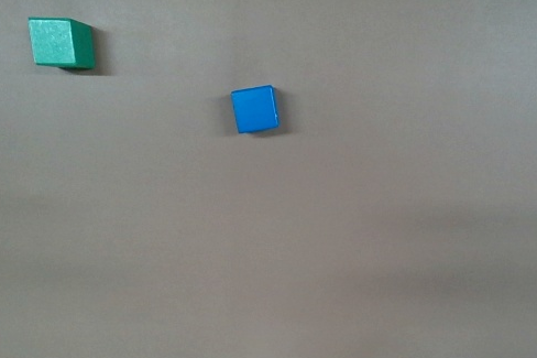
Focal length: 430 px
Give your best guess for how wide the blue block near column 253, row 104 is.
I'd say 4.9 centimeters.

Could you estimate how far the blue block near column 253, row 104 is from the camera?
I'd say 50.8 centimeters.

